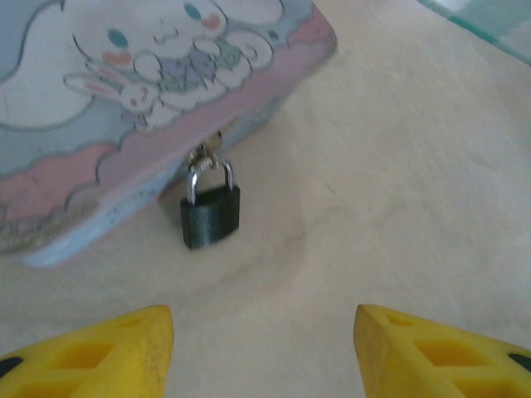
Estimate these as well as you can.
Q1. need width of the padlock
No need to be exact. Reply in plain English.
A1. Something like 3 cm.

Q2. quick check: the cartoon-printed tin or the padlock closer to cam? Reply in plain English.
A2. The cartoon-printed tin is nearer.

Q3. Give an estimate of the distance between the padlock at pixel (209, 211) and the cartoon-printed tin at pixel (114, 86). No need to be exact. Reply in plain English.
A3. 7 cm or so.

